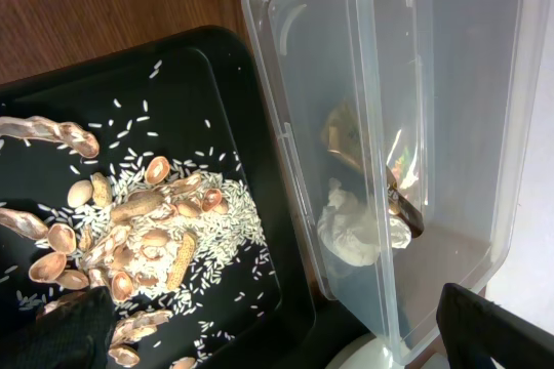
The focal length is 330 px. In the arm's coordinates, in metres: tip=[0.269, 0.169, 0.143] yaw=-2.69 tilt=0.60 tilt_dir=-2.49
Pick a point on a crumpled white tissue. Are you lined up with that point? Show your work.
Crumpled white tissue: pixel (349, 231)
Where the gripper would land if it went straight down: (146, 171)
Gap right in the image: about 0.148 m
Gap up in the image: about -0.066 m
Image right, in the arm's axes = (cos(yaw), sin(yaw)) = (cos(-2.69), sin(-2.69)) = (-0.900, -0.436)
Image up, in the arm's axes = (-sin(yaw), cos(yaw)) = (0.436, -0.900)
Move = gap right * image right + gap up * image up = 0.148 * (-0.900, -0.436) + (-0.066) * (0.436, -0.900) = (-0.162, -0.005) m
Target = tip + move = (0.269, 0.169) + (-0.162, -0.005) = (0.107, 0.164) m
Distance to move = sqrt((-0.162)^2 + (-0.005)^2) = 0.162 m
Lined up (within 0.02 m)? 0.162 >= 0.02, so no
